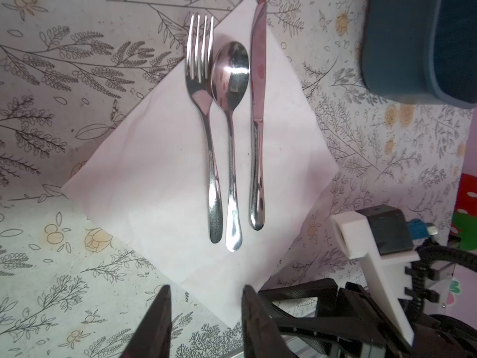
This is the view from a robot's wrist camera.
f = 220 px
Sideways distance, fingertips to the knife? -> right 4.5cm
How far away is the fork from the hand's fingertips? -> 12.3cm
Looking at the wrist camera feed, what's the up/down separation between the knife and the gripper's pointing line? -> up 5.2cm
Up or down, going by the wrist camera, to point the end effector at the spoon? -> up
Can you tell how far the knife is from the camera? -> 19.2cm
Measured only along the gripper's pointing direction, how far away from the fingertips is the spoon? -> 11.7cm
